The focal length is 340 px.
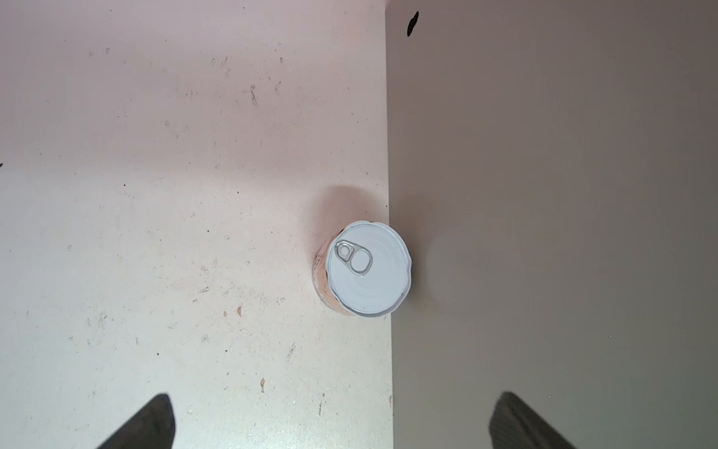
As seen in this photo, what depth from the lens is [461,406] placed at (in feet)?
0.78

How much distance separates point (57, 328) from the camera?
249 millimetres

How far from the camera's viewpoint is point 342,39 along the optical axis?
0.38 metres

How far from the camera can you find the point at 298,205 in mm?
331

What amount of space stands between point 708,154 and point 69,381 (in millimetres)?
393

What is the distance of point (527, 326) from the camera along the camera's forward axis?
0.19 metres

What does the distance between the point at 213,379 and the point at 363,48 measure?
1.172 ft

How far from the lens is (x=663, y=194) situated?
0.14 m

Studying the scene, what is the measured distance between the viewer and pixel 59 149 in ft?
0.89

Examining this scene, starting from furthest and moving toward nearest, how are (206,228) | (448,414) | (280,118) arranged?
1. (280,118)
2. (206,228)
3. (448,414)

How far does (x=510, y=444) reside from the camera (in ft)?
0.29

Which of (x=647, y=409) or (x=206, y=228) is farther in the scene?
(x=206, y=228)

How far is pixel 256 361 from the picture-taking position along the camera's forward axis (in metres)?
0.29

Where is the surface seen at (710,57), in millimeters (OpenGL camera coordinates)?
(120, 54, -126)

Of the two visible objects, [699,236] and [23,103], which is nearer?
[699,236]

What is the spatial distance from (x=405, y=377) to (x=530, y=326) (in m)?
0.15

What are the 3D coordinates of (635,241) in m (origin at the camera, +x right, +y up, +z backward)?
(0.109, -0.006, -0.143)

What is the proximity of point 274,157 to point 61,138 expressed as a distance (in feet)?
0.61

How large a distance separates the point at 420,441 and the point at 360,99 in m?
0.32

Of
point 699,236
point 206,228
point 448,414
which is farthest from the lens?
point 206,228

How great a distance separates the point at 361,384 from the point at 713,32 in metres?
0.30

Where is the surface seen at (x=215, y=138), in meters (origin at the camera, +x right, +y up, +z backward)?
(-0.141, 0.079, -0.317)

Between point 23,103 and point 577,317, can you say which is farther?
point 23,103
